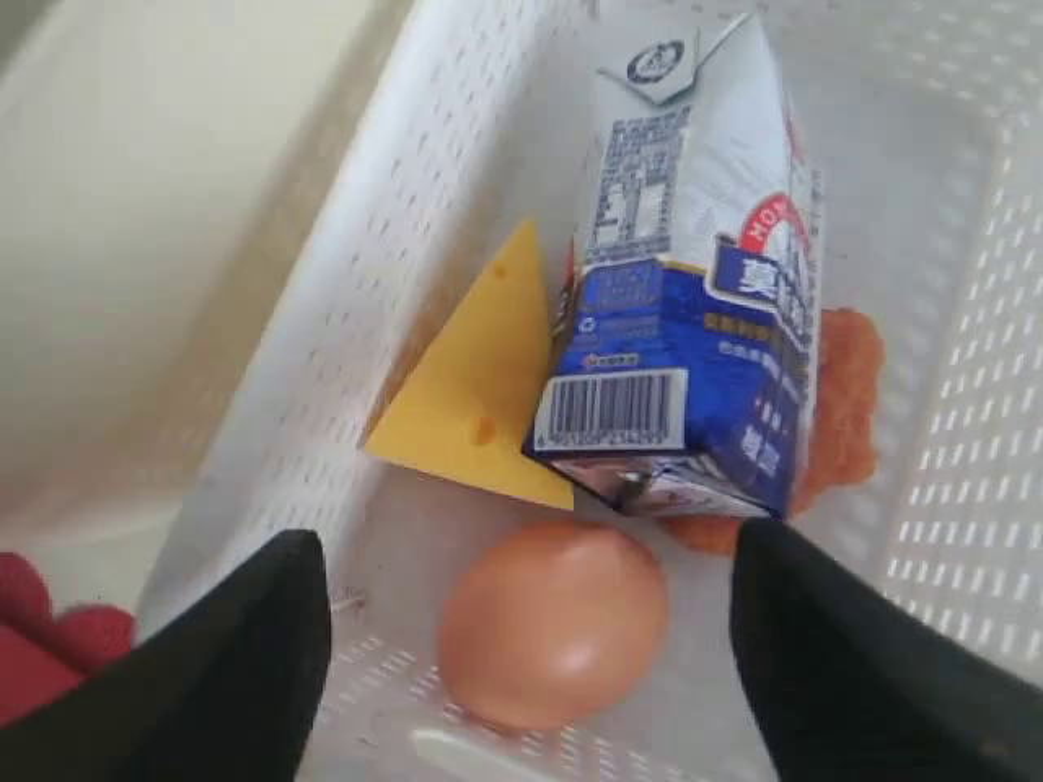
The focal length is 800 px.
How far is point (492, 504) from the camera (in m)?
0.211
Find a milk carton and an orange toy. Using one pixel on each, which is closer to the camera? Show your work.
Milk carton: pixel (691, 277), depth ≈ 15.6 cm
Orange toy: pixel (840, 409), depth ≈ 19.2 cm
Depths: 15.6 < 19.2
Closer to the camera: milk carton
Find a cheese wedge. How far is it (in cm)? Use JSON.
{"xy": [481, 382], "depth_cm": 18.7}
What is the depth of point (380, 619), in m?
0.210
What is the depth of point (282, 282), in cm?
22.7
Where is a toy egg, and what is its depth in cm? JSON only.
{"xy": [554, 629], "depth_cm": 16.8}
